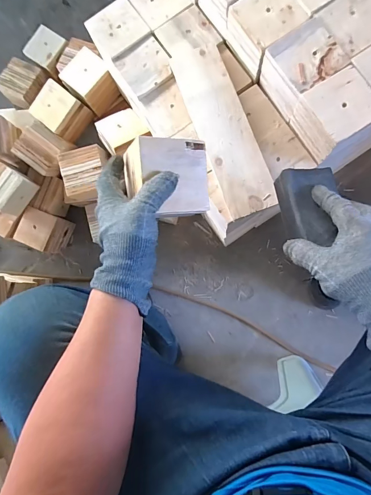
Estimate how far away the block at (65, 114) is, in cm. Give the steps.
Edges: (38, 93), (84, 130)
True size ~ 14.1 cm
Apparent size = sqrt((84 - 38)**2 + (130 - 93)**2) = 59 px
Focal length ~ 330 px
Depth = focal length * true size / apparent size = 330 * 14.1 / 59 = 78.9 cm
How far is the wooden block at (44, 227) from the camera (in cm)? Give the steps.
Edges: (18, 223), (70, 241)
True size ~ 14.3 cm
Apparent size = sqrt((70 - 18)**2 + (241 - 223)**2) = 55 px
Depth = focal length * true size / apparent size = 330 * 14.3 / 55 = 85.8 cm
